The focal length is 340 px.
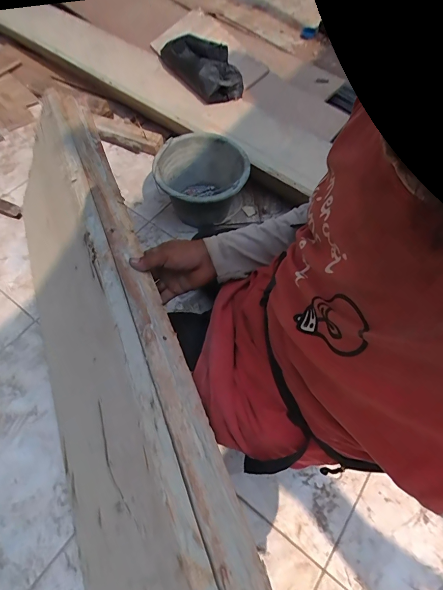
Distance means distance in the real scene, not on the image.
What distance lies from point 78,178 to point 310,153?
2.340ft

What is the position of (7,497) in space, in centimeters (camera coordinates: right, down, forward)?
(-40.8, 38.7, 64.6)

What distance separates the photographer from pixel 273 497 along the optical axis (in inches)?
26.59

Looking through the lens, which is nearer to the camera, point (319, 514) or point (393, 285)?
point (393, 285)

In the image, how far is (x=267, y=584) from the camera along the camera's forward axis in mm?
355

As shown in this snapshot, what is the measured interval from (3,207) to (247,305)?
859 mm

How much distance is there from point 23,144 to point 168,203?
564 mm

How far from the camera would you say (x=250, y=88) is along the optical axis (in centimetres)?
108.6

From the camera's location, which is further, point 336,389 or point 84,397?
point 84,397

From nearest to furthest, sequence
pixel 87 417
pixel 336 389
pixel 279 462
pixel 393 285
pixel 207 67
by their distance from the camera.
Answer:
pixel 393 285, pixel 336 389, pixel 279 462, pixel 87 417, pixel 207 67

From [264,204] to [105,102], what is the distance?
2.194ft

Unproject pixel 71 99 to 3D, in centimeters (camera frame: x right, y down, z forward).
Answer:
(-31.0, -40.3, 69.8)

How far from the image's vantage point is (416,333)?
0.651 ft

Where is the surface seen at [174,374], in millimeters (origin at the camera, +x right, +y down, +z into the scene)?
(-62, 106, 452)

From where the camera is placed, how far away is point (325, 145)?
103.5cm

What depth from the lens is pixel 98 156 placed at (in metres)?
0.634

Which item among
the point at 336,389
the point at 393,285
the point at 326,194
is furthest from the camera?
the point at 326,194

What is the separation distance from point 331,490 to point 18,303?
2.740 feet

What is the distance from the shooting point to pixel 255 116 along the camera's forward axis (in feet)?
3.428

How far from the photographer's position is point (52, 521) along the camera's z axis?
63.0cm

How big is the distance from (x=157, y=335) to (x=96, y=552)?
13.45 inches

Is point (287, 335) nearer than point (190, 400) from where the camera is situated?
Yes

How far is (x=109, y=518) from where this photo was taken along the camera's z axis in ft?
1.576
